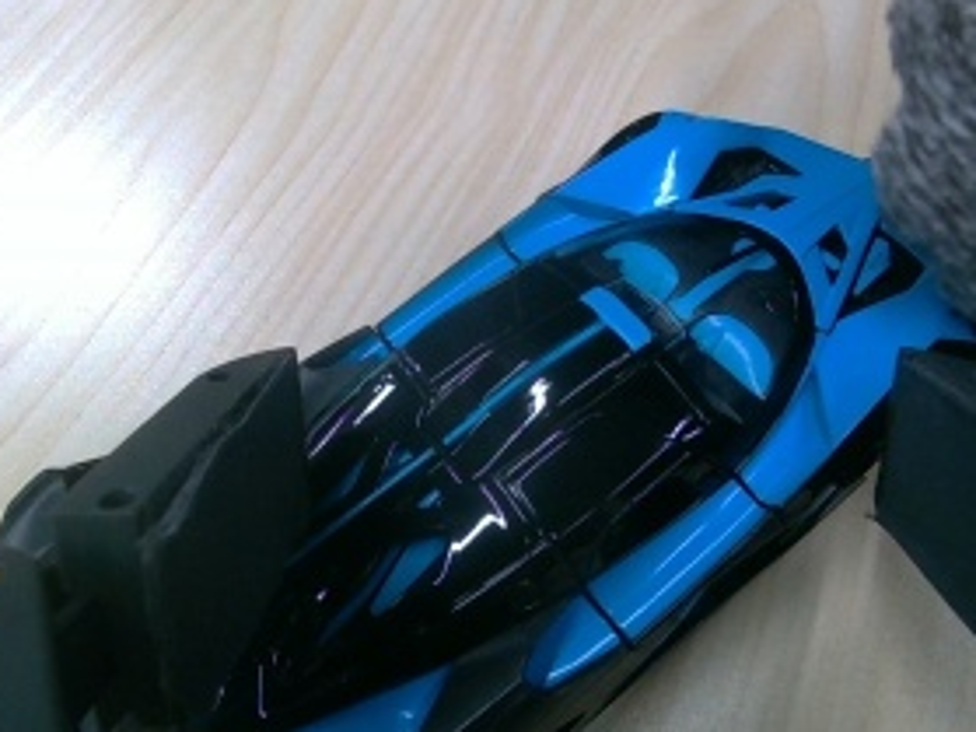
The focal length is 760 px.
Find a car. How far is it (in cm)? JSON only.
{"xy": [589, 429], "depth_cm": 9.5}
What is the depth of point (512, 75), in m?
0.179
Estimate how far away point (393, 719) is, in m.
0.087
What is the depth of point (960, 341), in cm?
10.4
